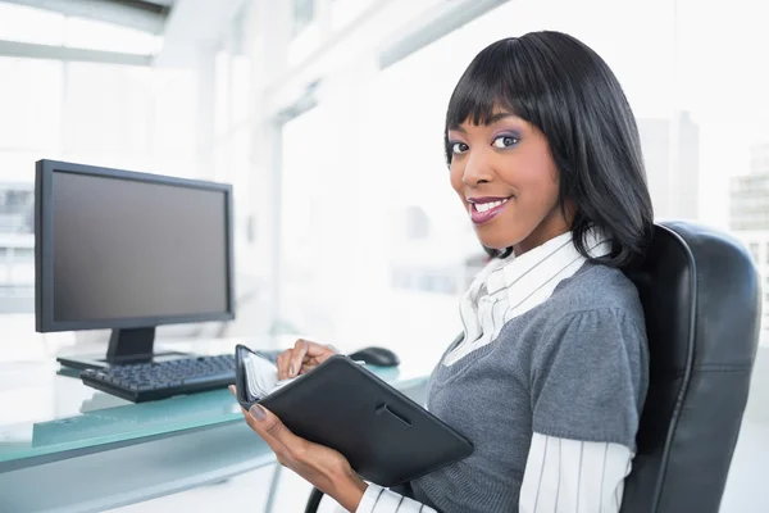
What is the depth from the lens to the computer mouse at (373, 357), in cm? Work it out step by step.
Edge pixels: (350, 353), (399, 363)
True span across the view ≈ 12.5 cm
Span in the image = √((399 − 350)² + (363 − 353)²) = 50 px
Focal length ≈ 580 px
Distance from the camera = focal length × true span / span in the image = 580 × 12.5 / 50 = 145.0 cm
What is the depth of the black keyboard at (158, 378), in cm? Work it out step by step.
Edge pixels: (84, 383), (235, 366)
True span across the view ≈ 29.5 cm
Span in the image = √((235 − 84)² + (383 − 366)²) = 152 px
Distance from the camera = focal length × true span / span in the image = 580 × 29.5 / 152 = 112.6 cm
